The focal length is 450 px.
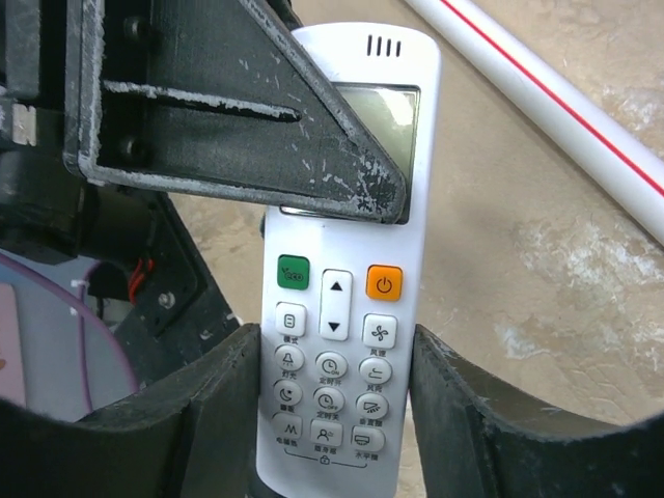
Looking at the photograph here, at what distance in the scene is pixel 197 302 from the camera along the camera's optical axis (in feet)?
1.213

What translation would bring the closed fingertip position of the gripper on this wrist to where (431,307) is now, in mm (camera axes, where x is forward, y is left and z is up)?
(112, -56, -6)

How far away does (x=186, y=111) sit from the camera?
119mm

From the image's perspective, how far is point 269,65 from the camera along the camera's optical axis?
11.3 centimetres

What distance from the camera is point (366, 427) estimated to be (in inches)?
5.20

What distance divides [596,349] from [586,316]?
0.016m

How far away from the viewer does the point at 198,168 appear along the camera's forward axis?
0.397 feet

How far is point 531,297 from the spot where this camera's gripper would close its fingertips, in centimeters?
13.3

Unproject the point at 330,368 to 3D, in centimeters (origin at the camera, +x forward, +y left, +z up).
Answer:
(13.0, 0.0, -3.5)

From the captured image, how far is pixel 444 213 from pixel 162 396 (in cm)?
21.5

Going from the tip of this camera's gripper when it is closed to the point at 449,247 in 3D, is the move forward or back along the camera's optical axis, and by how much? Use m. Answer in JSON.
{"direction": "forward", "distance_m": 0.114}

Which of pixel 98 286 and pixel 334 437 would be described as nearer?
pixel 334 437

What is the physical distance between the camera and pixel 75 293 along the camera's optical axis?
0.466m

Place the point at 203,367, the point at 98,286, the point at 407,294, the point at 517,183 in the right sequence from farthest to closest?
the point at 98,286
the point at 517,183
the point at 407,294
the point at 203,367

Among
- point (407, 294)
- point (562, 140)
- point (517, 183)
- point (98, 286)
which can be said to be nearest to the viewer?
point (407, 294)

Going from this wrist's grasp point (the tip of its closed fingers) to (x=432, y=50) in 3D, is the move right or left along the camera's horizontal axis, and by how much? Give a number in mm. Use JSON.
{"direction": "right", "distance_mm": 24}

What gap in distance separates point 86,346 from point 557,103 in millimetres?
443

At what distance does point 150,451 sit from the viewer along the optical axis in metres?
0.060

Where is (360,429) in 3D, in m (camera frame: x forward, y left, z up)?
(0.132, -0.009, -0.053)

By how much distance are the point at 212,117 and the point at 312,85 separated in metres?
0.028

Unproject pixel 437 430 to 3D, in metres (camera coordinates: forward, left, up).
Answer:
(0.105, -0.025, -0.043)

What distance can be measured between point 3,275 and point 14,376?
0.510ft

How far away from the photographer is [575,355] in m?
0.215

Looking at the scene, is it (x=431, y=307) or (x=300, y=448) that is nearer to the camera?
(x=300, y=448)

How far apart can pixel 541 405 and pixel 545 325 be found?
0.163m

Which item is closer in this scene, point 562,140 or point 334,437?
point 334,437

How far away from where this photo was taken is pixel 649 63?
0.743 ft
